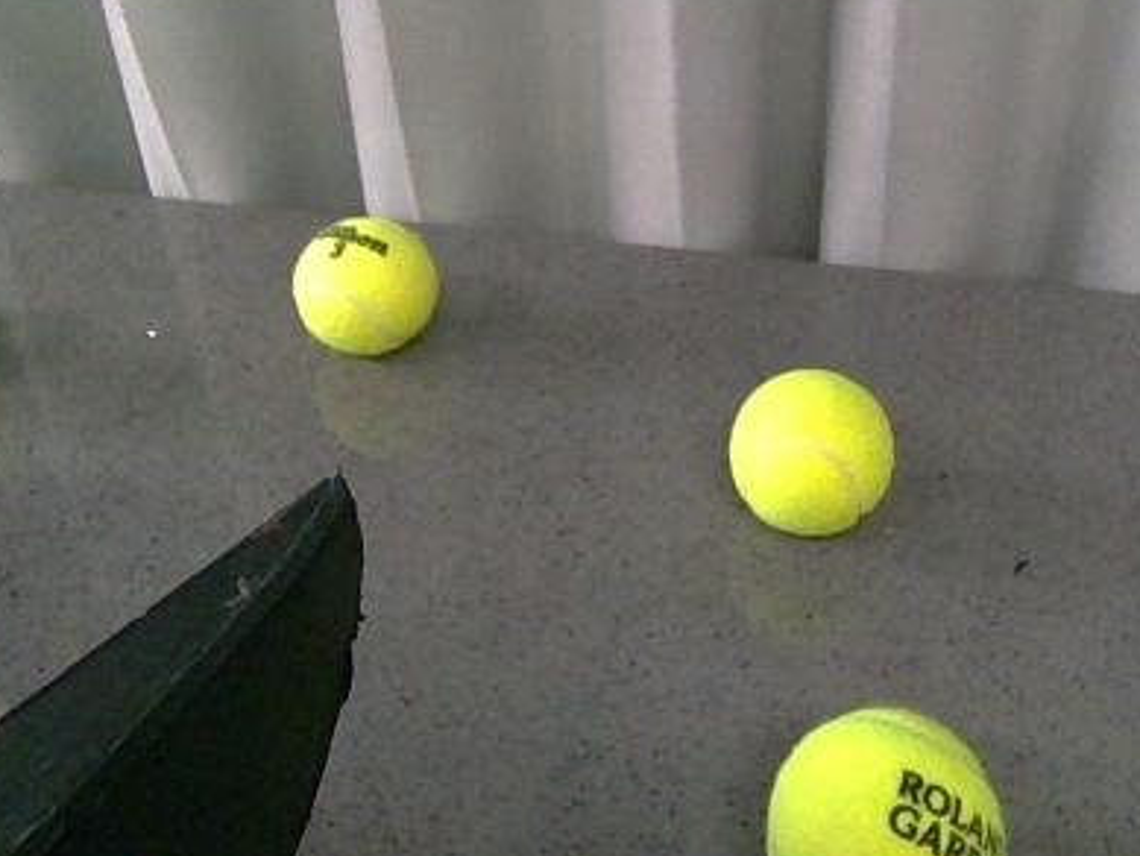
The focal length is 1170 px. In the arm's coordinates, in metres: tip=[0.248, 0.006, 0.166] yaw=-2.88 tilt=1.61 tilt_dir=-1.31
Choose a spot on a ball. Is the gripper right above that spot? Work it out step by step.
Ball: pixel (883, 825)
Going straight down, the gripper lands: below the picture
Gap right in the picture ≈ 0.027 m
Gap up in the picture ≈ 0.119 m
Picture right, in the arm's axes = (cos(yaw), sin(yaw)) = (cos(-2.88), sin(-2.88)) = (-0.966, -0.259)
Picture up, in the arm's axes = (-sin(yaw), cos(yaw)) = (0.259, -0.966)
Move = gap right × picture right + gap up × picture up = 0.027 × (-0.966, -0.259) + 0.119 × (0.259, -0.966) = (0.005, -0.122) m
Goal = tip + move = (0.248, 0.006) + (0.005, -0.122) = (0.253, -0.116) m
Length of the move = √(0.005² + (-0.122)²) = 0.122 m
Lined up (within 0.02 m)? 0.122 ≥ 0.02, so no
